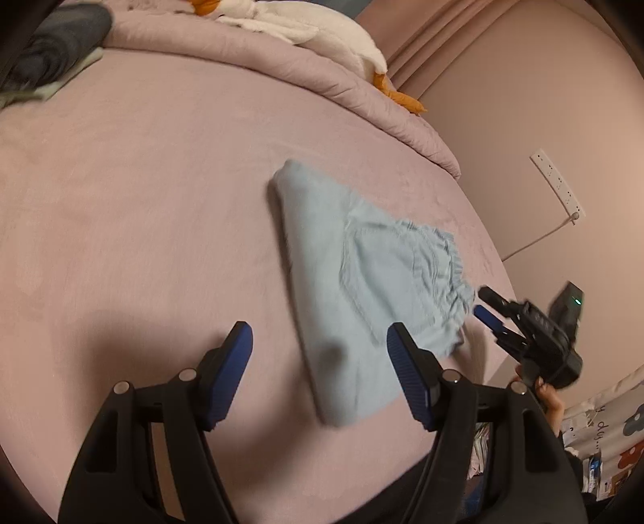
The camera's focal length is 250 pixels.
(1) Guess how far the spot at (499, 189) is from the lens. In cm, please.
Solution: 96.3 cm.
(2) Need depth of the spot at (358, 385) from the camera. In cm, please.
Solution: 16.3 cm.
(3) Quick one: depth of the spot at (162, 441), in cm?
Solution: 9.1 cm.
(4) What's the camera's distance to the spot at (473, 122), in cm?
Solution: 102.9 cm.
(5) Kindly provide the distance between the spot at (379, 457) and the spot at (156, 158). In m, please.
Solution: 0.331 m.
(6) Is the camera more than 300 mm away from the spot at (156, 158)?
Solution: No.
